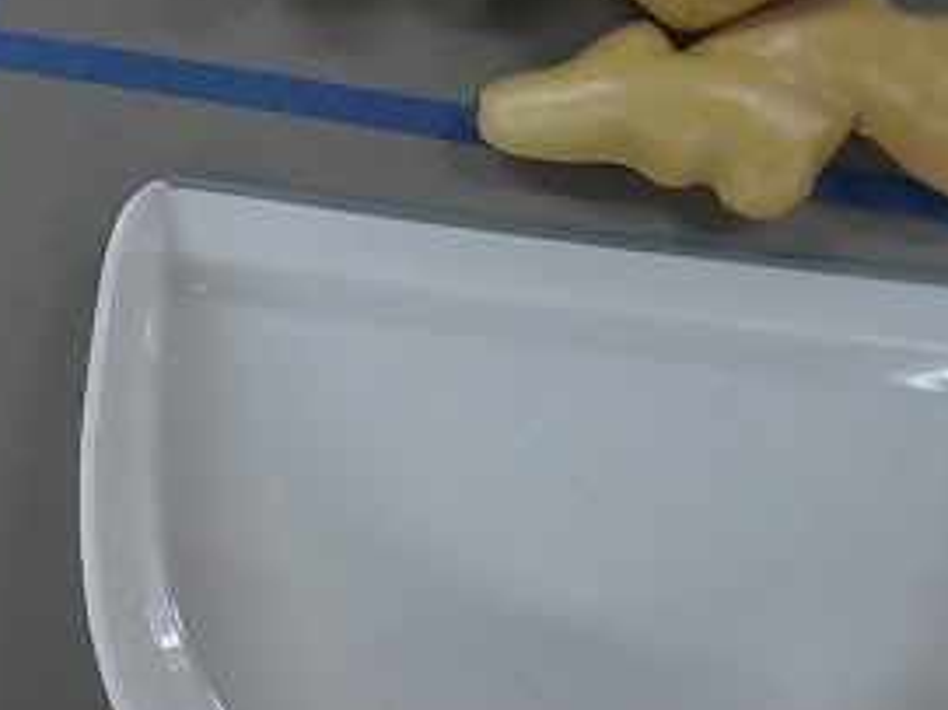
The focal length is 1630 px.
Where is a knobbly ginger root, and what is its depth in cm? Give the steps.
Pixel: (743, 117)
Edge pixels: (773, 7), (782, 210)
Size in pixels = √((782 - 773)² + (210 - 7)²) = 203 px
Actual size ≈ 4.6 cm
Depth = focal length × actual size / size in pixels = 1630 × 4.6 / 203 = 36.9 cm
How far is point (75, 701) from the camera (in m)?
0.387
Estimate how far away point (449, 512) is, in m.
0.385
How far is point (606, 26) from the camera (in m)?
0.401
